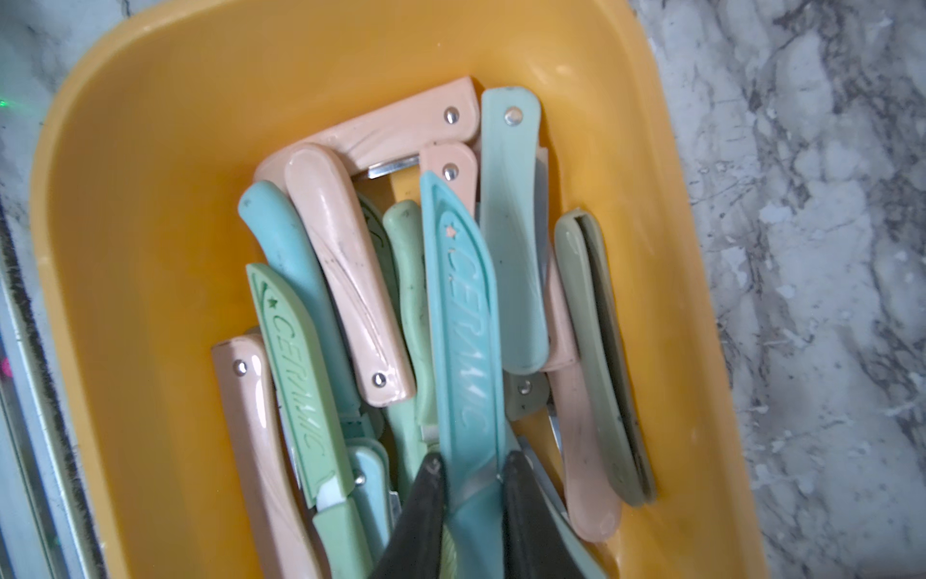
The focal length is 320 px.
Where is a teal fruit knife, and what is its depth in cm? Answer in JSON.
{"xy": [458, 264], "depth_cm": 8.8}
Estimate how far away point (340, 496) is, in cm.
11.6
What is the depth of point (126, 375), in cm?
9.4
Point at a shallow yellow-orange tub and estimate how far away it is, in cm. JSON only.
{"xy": [210, 81], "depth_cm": 9.7}
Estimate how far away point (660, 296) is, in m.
0.09
